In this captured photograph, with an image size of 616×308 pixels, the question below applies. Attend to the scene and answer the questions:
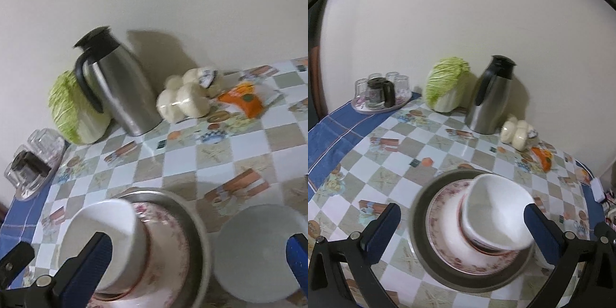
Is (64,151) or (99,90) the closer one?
(99,90)

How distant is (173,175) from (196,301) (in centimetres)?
24.4

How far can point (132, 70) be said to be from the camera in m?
0.478

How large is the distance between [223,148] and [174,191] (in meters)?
0.117

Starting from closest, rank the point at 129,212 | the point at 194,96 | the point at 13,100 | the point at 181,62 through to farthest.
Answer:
the point at 129,212 < the point at 194,96 < the point at 181,62 < the point at 13,100

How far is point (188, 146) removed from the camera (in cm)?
43.6

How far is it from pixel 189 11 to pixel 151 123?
295 mm

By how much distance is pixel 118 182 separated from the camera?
467 mm

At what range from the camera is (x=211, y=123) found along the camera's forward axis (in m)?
0.449

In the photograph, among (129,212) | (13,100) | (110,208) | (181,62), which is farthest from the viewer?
(13,100)

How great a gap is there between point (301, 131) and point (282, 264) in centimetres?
23.3

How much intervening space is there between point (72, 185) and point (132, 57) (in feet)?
1.138

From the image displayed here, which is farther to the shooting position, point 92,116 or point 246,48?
point 92,116

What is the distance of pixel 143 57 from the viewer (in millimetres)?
558

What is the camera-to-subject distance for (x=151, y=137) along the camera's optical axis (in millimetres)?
524

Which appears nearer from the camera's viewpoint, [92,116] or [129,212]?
[129,212]

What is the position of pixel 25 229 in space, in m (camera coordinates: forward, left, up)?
(0.550, 0.388, -0.205)

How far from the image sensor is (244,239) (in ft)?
0.792

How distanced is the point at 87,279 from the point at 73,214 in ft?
1.413

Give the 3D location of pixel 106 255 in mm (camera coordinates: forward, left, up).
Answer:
(107, 27, -52)

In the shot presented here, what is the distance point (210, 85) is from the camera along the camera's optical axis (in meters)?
0.470

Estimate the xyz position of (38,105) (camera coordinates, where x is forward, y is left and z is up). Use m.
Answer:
(0.716, 0.424, 0.177)

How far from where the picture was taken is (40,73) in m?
0.624
